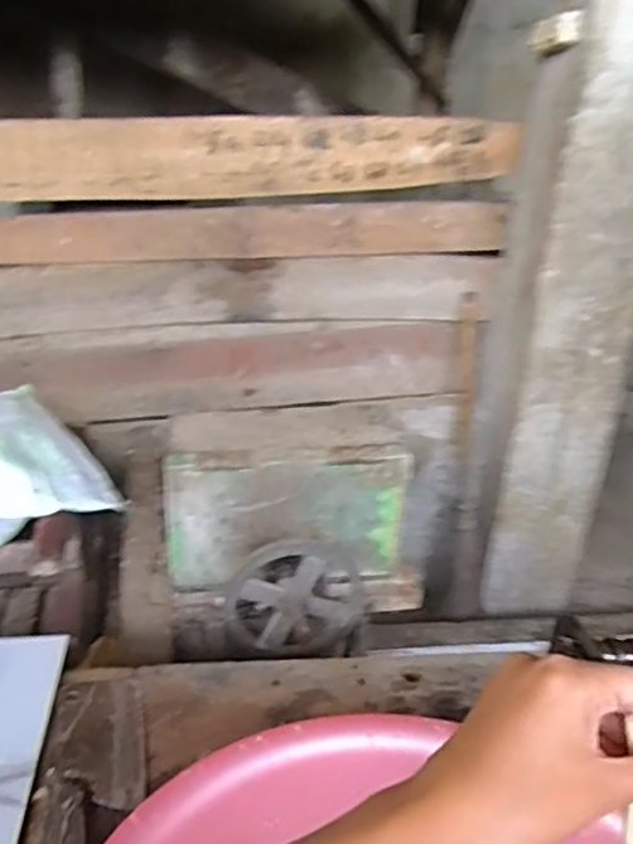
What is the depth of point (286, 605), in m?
1.01
